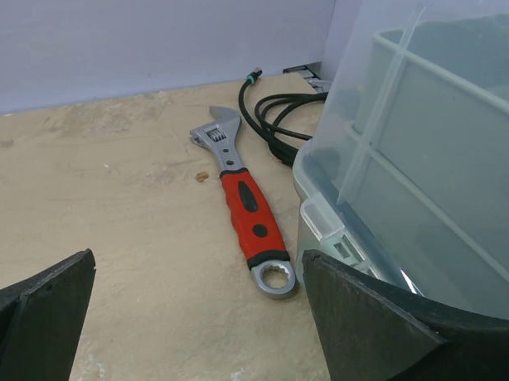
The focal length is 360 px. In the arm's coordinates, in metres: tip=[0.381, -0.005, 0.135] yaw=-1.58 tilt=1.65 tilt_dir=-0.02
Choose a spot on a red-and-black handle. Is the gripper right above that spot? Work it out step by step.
Red-and-black handle: pixel (249, 211)
Going straight down, the gripper lands at: (210, 368)
Error right in the image ≈ 0.037 m
Error up in the image ≈ 0.124 m
Image right, in the arm's axes = (cos(yaw), sin(yaw)) = (cos(-1.58), sin(-1.58)) = (-0.009, -1.000)
Image up, in the arm's axes = (-sin(yaw), cos(yaw)) = (1.000, -0.009)
Move = error right · image right + error up · image up = 0.037 · (-0.009, -1.000) + 0.124 · (1.000, -0.009) = (0.124, -0.038) m
Goal = tip + move = (0.381, -0.005) + (0.124, -0.038) = (0.505, -0.043) m
Length of the move = √(0.124² + (-0.038)²) = 0.130 m
Lined up (within 0.02 m)? 0.130 ≥ 0.02, so no
